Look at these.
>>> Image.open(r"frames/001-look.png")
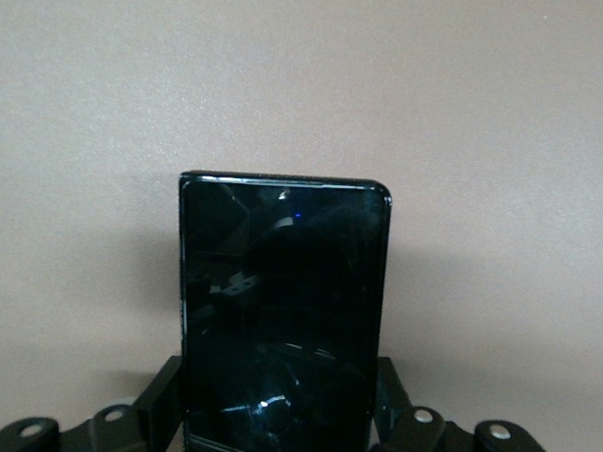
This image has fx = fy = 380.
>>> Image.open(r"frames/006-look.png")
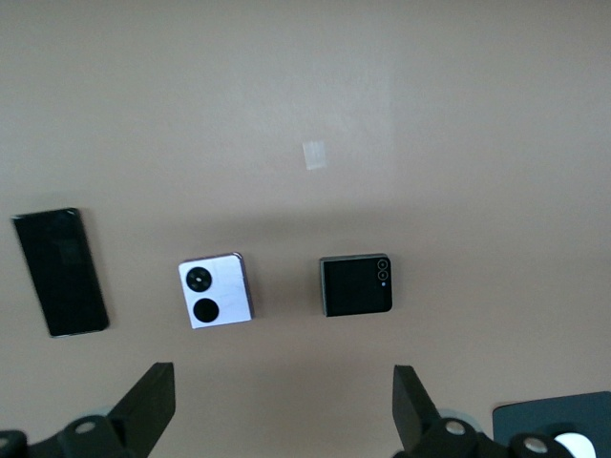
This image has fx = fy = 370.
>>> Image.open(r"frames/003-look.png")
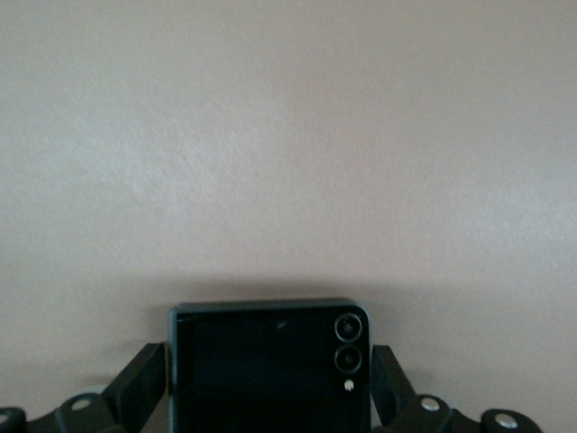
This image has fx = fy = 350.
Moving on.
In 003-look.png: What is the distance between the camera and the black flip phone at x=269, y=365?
The z-distance from the camera to the black flip phone at x=269, y=365 is 13.7 cm.
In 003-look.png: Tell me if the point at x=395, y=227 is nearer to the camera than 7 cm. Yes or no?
no
